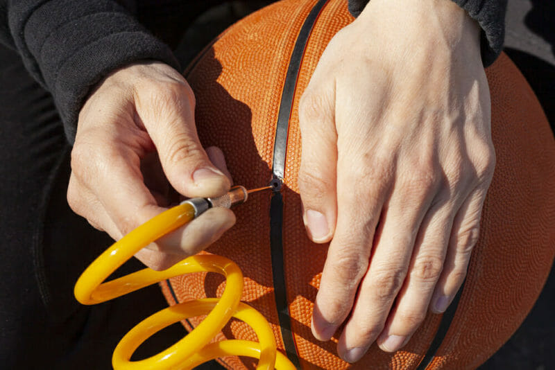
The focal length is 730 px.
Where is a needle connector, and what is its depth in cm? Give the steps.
Pixel: (230, 197)
Opposite edges: (210, 204), (248, 192)
Size in the image = √((248 − 210)² + (204 − 192)²) = 40 px
Actual size ≈ 2.0 cm
Distance = focal length × actual size ÷ size in the image = 730 × 2.0 ÷ 40 = 36.5 cm
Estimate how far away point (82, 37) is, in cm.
43.6
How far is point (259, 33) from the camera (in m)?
0.457
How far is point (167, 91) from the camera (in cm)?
39.7
